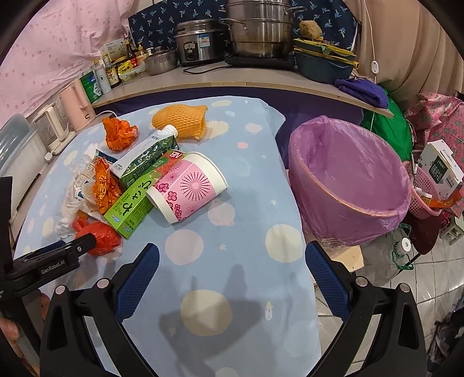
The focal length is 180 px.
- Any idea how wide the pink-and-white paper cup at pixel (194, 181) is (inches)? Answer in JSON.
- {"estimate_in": 2.3}
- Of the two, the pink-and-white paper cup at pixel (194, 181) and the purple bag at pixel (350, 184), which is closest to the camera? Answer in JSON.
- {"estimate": "pink-and-white paper cup"}
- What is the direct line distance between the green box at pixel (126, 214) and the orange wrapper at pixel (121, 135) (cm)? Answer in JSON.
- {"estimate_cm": 20.5}
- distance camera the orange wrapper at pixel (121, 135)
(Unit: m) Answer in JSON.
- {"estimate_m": 0.303}
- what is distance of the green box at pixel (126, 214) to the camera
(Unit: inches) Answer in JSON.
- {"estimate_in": 7.7}
